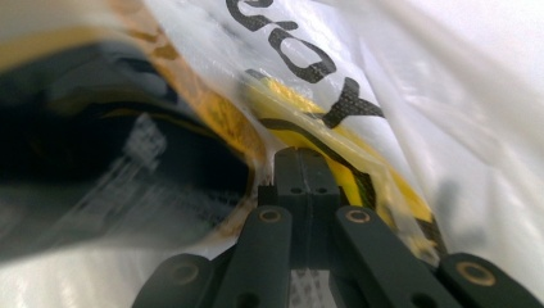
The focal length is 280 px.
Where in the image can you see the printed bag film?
(321, 77)

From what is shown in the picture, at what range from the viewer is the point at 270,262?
0.059 m

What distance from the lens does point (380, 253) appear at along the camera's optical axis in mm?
61

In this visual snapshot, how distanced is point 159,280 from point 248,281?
0.017 m

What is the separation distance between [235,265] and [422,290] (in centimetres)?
3.5

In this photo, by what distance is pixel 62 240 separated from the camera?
11.5cm

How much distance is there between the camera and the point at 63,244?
0.115m

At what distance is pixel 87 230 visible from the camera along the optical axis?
4.45 inches

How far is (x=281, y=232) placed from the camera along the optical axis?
0.068 meters

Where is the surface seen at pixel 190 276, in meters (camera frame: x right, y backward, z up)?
(-0.016, -0.055, -0.025)

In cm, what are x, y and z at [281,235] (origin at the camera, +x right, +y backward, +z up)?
(0.2, -6.7, -2.0)

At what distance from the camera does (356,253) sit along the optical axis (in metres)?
0.062

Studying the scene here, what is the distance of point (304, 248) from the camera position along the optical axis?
0.278 feet

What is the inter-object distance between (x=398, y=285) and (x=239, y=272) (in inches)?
1.18
